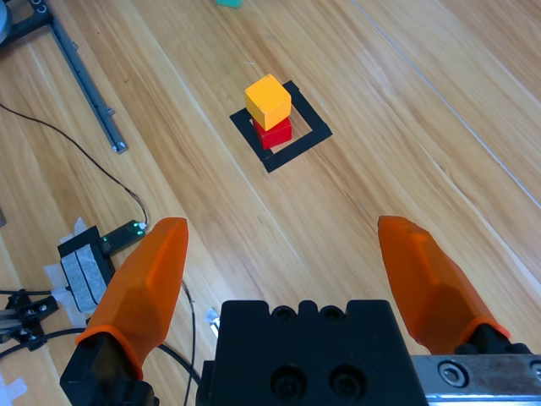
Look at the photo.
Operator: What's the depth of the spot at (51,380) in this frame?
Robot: The spot at (51,380) sits about 38.6 centimeters away.
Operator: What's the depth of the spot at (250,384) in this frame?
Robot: The spot at (250,384) sits about 6.4 centimeters away.
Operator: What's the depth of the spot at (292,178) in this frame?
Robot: The spot at (292,178) sits about 43.3 centimeters away.
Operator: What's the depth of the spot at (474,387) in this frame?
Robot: The spot at (474,387) sits about 7.1 centimeters away.
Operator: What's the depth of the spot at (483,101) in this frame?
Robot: The spot at (483,101) sits about 44.6 centimeters away.
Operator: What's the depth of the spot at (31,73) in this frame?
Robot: The spot at (31,73) sits about 49.6 centimeters away.
